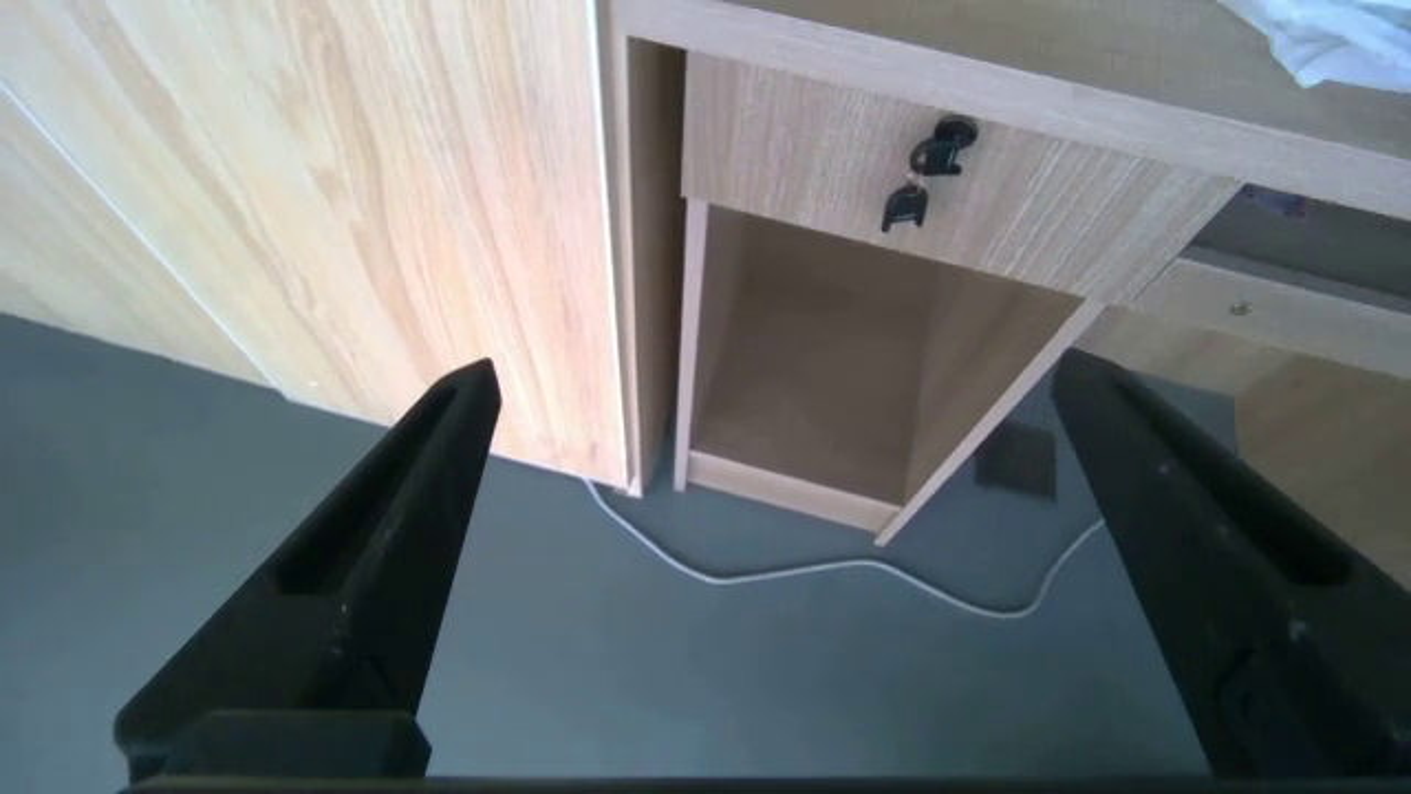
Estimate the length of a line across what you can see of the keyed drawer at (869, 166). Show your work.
True size: about 27.9 cm
Endpoints: (686, 122), (1185, 244)
Size in the image = sqrt((1185 - 686)^2 + (244 - 122)^2) = 514 px
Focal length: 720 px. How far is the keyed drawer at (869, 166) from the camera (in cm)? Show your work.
Distance from the camera = focal length * true size / size in the image = 720 * 27.9 / 514 = 39.1 cm
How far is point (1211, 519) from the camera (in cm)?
8.8
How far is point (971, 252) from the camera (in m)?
0.42
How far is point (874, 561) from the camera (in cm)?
89.2
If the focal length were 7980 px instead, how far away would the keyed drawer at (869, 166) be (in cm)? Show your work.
Distance from the camera = focal length * true size / size in the image = 7980 * 27.9 / 514 = 433.2 cm
